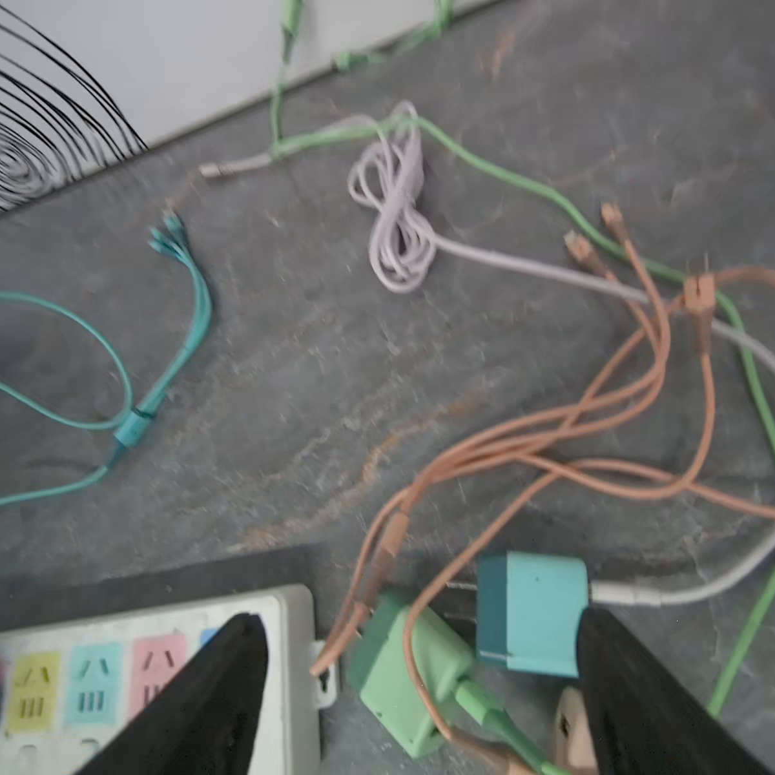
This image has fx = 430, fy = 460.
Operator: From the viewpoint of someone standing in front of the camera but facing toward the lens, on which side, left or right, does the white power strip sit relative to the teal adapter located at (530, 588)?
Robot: Right.
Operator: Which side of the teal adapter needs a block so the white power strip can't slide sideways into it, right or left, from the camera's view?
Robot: Left.
